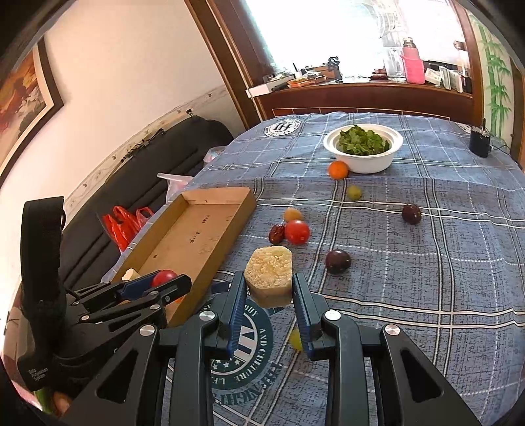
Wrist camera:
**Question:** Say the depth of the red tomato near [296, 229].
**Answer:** Approximately 0.256 metres.

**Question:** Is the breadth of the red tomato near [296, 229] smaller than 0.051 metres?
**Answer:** Yes.

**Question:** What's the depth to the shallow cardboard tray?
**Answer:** Approximately 0.357 metres.

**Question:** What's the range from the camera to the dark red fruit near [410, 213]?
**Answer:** Approximately 0.213 metres.

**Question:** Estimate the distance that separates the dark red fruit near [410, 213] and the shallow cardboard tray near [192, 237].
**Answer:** Approximately 0.356 metres.

